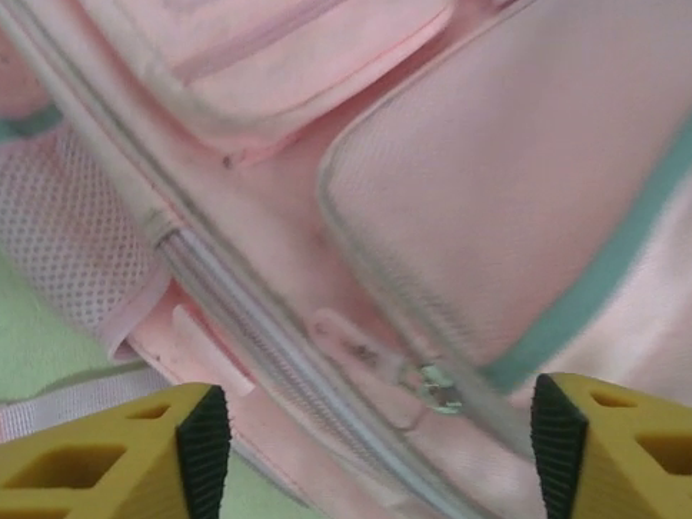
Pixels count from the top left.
From the hand's current position, the backpack at x=562, y=159 is to the right.
In the gripper's forward direction, the gap from the tips to the backpack at x=562, y=159 measures 99 mm.
The up/down move of the end effector in its own frame that lines it up with the backpack at x=562, y=159 is 5 mm up.
